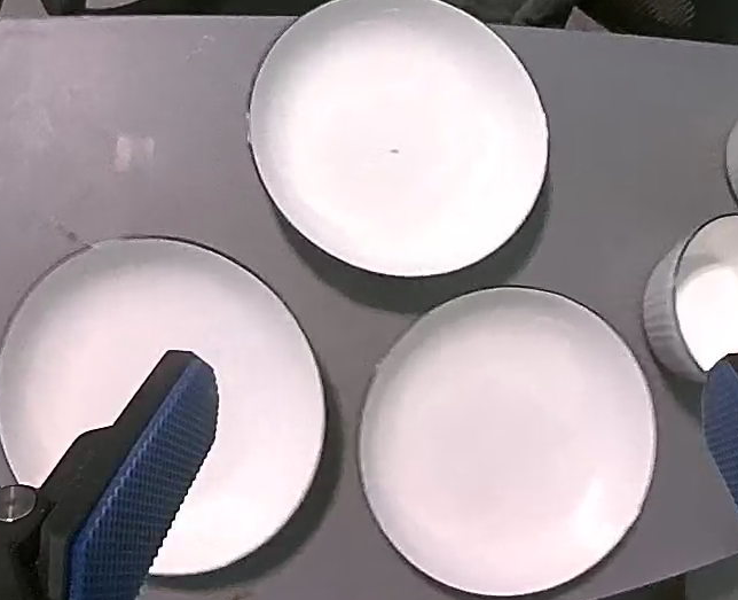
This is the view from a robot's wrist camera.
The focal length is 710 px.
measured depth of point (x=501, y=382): 38.5 cm
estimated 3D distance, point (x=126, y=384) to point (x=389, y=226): 16.5 cm
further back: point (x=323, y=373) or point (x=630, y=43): point (x=630, y=43)
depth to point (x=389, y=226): 38.2 cm
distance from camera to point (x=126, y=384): 35.1 cm
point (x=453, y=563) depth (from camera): 35.7 cm
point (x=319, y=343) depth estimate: 37.7 cm
